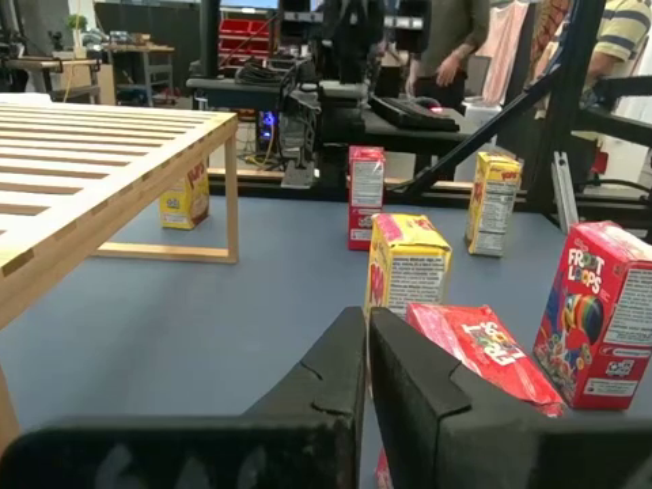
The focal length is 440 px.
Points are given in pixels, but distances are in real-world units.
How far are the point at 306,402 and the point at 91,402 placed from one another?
1.008ft

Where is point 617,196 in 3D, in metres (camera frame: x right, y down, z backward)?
(0.546, -0.090, -0.817)

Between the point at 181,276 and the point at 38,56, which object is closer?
the point at 181,276

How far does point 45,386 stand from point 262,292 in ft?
0.676

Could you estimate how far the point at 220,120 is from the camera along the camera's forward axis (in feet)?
1.369

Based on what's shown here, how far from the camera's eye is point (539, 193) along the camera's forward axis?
0.748 meters

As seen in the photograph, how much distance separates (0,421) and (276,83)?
1.115 meters

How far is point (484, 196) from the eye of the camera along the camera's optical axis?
546 mm

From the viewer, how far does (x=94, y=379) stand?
32.8cm

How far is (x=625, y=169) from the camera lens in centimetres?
403.5

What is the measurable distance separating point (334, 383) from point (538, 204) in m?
0.785

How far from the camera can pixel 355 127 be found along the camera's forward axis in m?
0.700

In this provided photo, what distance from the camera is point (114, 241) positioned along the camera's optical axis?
557 millimetres

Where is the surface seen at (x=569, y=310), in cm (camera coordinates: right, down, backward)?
(18.8, 5.1, -33.6)

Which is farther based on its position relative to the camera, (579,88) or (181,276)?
(579,88)

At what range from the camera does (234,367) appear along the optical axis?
1.145 ft

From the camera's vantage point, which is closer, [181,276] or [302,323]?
[302,323]
